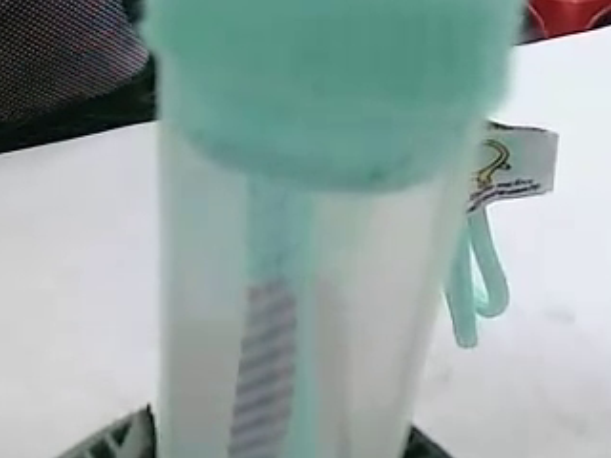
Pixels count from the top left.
(1) Say the depth of pixel x=90, y=292.
Solution: I'd say 36.5 cm.
(2) Along the viewing direction, how far away is pixel x=491, y=397?
Solution: 32.2 cm, roughly.
(3) So how far away from us is pixel x=54, y=14 in this picture?
Solution: It's roughly 58.7 cm from the lens.
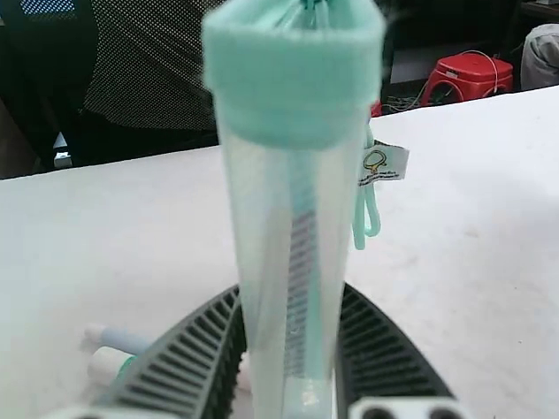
(4) Say the depth of pixel x=228, y=337.
Solution: I'd say 10.0 cm.
(5) Along the viewing direction, how far away is pixel x=176, y=190?
Solution: 40.8 cm, roughly.
(6) So how far away from us is pixel x=432, y=55 in this picture?
Solution: It's roughly 198.4 cm from the lens.
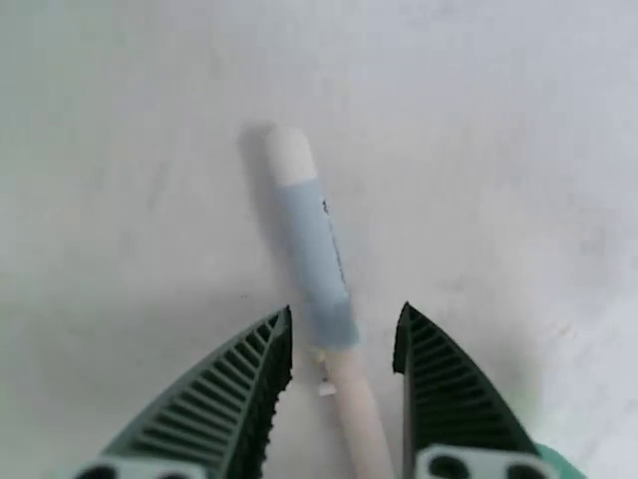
(7) Say the depth of pixel x=585, y=128.
Solution: I'd say 15.7 cm.
(8) Along the viewing direction, how far away is pixel x=16, y=240?
Solution: 13.4 cm, roughly.
(9) So how far away from us is pixel x=93, y=83 in this picture?
Solution: It's roughly 13.0 cm from the lens.
